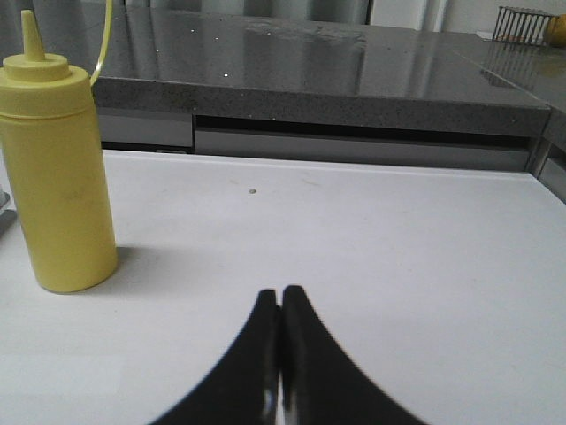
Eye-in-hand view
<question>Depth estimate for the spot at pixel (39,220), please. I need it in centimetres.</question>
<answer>about 30.6 cm</answer>
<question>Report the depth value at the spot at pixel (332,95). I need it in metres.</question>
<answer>about 0.536 m</answer>
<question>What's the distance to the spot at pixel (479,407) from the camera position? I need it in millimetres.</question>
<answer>about 282 mm</answer>
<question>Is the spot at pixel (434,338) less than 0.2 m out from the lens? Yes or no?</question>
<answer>no</answer>
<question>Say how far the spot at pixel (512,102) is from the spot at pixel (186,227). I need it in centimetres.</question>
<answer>about 43.9 cm</answer>
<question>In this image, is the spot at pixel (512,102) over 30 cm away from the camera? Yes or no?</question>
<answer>yes</answer>
